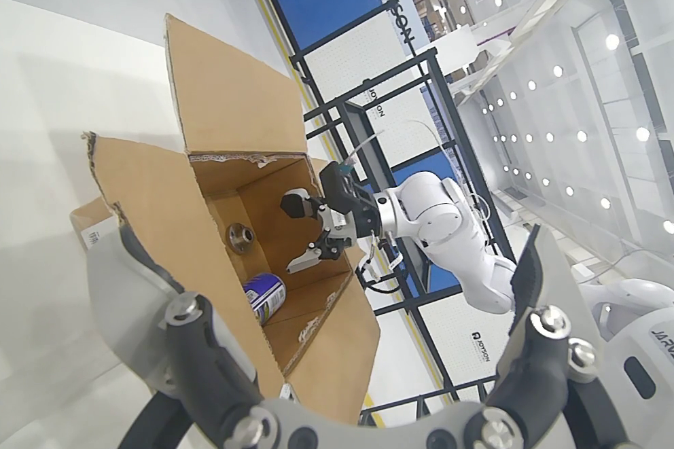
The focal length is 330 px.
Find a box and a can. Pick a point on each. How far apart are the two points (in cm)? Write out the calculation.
Box: pixel (240, 111), depth: about 37.6 cm
Can: pixel (267, 292), depth: about 47.9 cm
Gap in the image plane: about 23.6 cm
Depth gap = 47.9 - 37.6 = 10.3 cm
Straight-line distance = sqrt(gap in the image plane^2 + depth gap^2) = sqrt(23.6^2 + 10.3^2) = 25.7 cm
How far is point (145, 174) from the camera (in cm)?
22.0
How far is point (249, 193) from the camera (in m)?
0.61
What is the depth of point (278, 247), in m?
0.61
